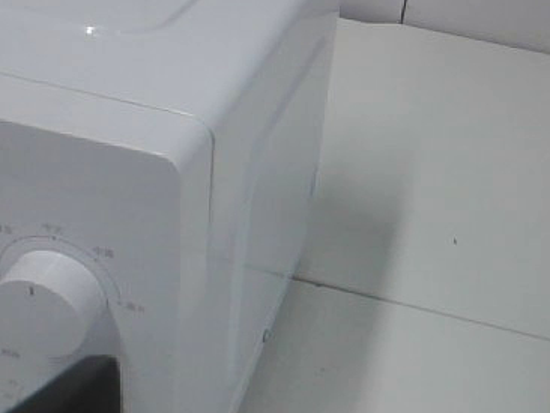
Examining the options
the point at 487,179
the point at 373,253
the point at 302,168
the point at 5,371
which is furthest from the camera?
the point at 487,179

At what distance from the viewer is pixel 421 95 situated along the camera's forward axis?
839 millimetres

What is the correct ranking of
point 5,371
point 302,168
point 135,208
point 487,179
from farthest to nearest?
point 487,179
point 302,168
point 5,371
point 135,208

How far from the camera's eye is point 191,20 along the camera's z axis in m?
0.35

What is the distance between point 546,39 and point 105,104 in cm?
74.5

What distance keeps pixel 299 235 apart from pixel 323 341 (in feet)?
0.26

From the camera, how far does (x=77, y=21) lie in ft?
1.09

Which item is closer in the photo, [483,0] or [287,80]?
[287,80]

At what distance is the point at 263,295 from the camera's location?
452 mm

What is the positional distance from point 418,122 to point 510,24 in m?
0.21

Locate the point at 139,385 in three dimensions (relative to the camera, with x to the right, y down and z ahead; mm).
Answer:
(-55, 73, 312)

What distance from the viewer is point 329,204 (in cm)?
65.0

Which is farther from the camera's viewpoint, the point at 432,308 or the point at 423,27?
the point at 423,27

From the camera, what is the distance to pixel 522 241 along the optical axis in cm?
63.6

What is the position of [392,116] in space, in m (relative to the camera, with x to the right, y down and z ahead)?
(0.125, -0.096, 0.793)

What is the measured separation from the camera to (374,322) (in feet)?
1.79

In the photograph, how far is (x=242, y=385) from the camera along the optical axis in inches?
17.49

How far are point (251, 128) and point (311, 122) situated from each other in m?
0.16

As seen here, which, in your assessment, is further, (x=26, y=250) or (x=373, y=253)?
(x=373, y=253)

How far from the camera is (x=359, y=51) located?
0.92 metres

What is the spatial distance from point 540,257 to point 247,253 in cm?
33.8

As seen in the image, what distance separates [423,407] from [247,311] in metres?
0.15

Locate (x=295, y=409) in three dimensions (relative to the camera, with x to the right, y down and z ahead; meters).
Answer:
(0.013, 0.129, 0.477)
